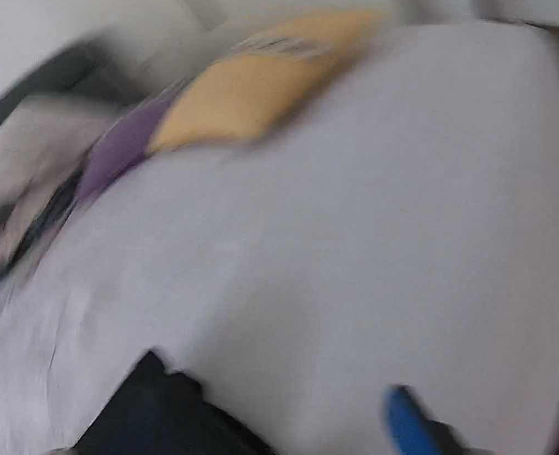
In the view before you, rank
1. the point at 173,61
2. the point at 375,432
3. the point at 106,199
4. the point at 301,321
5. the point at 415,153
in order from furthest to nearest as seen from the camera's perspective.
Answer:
the point at 173,61
the point at 106,199
the point at 415,153
the point at 301,321
the point at 375,432

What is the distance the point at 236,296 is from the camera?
36.0 cm

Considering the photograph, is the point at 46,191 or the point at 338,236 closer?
the point at 338,236

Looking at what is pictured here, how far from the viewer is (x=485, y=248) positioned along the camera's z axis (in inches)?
10.25

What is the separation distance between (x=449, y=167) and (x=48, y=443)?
25.04 inches

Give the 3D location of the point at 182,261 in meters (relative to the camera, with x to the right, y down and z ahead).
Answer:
(-0.136, 0.045, 0.464)

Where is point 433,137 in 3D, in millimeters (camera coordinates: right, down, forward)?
(205, -129, 415)

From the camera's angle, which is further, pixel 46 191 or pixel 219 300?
pixel 46 191

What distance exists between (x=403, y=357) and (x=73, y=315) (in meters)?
0.571

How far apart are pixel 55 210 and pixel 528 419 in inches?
52.00

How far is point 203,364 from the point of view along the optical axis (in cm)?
31.0

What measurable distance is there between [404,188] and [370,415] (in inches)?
9.79

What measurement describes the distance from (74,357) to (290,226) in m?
0.390

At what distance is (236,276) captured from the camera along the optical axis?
0.385 meters

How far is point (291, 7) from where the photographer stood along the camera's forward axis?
203.6cm

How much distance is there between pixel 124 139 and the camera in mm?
966

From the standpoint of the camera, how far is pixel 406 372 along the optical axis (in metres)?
0.217

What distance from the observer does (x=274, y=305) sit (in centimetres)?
32.5

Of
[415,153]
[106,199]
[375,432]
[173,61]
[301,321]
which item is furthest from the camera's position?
[173,61]

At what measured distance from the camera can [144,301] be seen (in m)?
0.440

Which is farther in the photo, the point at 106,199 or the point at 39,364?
the point at 106,199

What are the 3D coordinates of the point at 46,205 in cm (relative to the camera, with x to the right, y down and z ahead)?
(-82.1, -11.8, 100.4)

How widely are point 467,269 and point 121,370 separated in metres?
0.398
